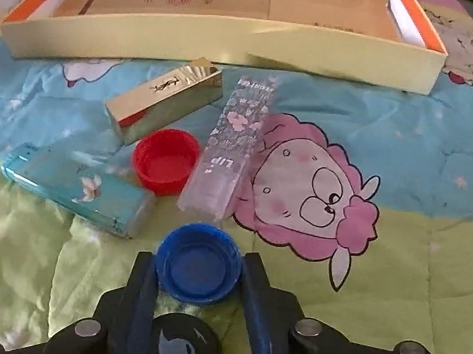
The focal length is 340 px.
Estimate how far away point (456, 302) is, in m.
0.111
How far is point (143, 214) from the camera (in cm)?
14.0
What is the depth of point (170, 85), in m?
0.169
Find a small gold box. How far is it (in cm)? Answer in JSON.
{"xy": [138, 112], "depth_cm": 16.1}
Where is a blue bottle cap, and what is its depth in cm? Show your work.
Position in the image: (196, 260)
Edge pixels: (198, 224), (198, 304)
Size in pixels = 304 - 224 = 80 px
Real size: about 2.9 cm
Depth = focal length * real size / size in pixels = 340 * 2.9 / 80 = 12.3 cm
